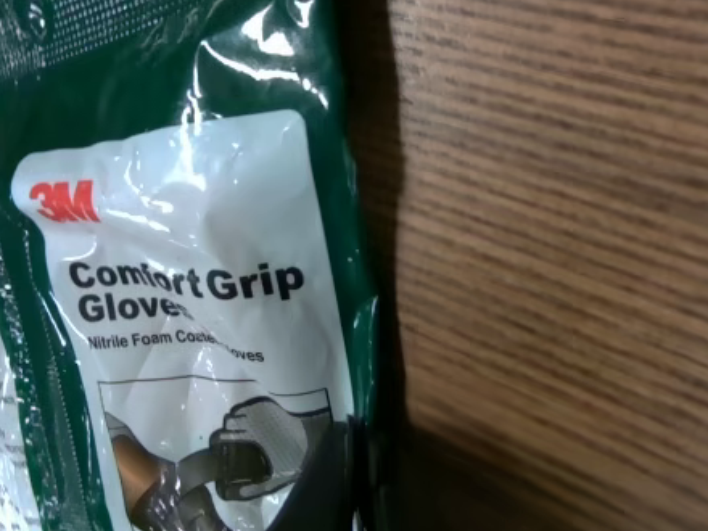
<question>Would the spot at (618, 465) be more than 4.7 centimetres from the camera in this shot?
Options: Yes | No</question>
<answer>Yes</answer>
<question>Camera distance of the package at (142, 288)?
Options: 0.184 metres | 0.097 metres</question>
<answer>0.097 metres</answer>
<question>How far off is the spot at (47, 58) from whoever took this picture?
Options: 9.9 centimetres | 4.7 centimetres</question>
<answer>9.9 centimetres</answer>
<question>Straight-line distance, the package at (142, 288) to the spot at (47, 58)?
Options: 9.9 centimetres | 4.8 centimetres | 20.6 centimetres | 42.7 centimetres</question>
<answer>4.8 centimetres</answer>
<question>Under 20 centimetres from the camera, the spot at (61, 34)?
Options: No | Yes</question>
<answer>Yes</answer>
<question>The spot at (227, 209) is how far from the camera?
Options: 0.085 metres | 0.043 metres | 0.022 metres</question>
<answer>0.085 metres</answer>
